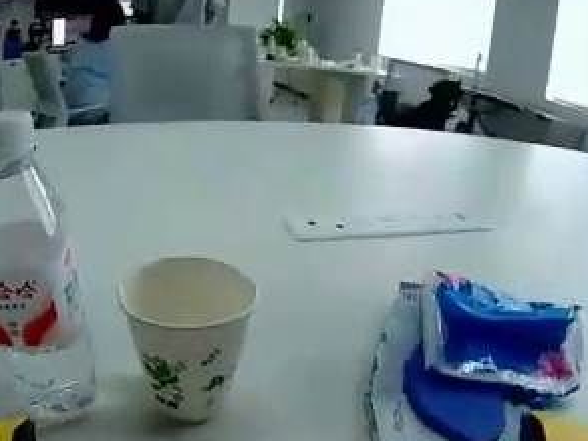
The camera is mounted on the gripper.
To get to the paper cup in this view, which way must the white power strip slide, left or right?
left

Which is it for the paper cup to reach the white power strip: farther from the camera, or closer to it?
farther

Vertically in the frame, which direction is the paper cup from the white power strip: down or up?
down

